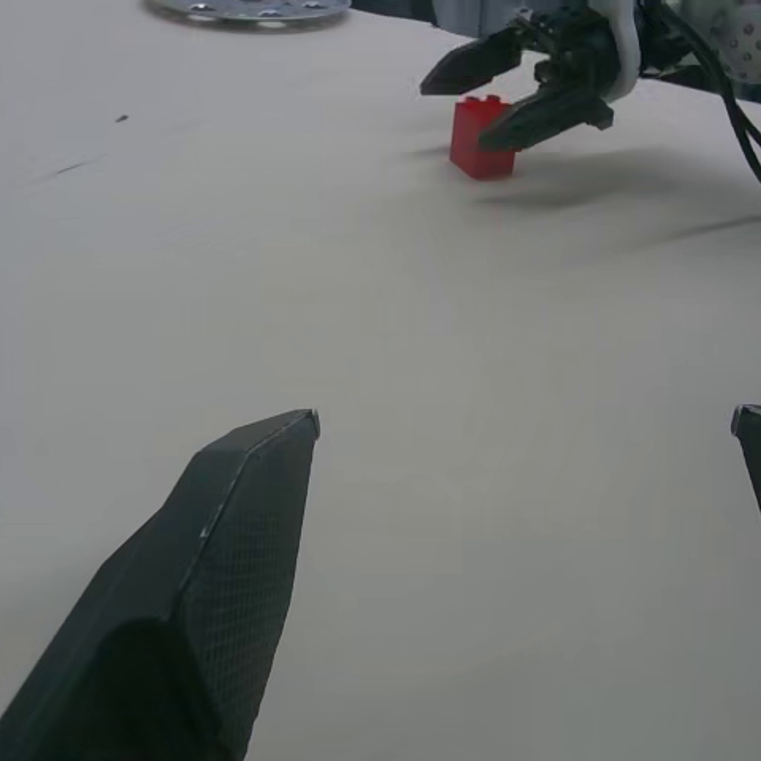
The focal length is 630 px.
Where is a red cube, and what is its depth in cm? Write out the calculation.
Location: (474, 114)
Endpoints: (478, 98), (484, 178)
Apparent size = √((484 - 478)² + (178 - 98)²) = 80 px
Real size ≈ 4.7 cm
Distance from the camera = focal length × real size / apparent size = 630 × 4.7 / 80 = 37.0 cm
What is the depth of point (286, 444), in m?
0.086
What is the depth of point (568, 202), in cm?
36.6
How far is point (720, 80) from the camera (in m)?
0.370
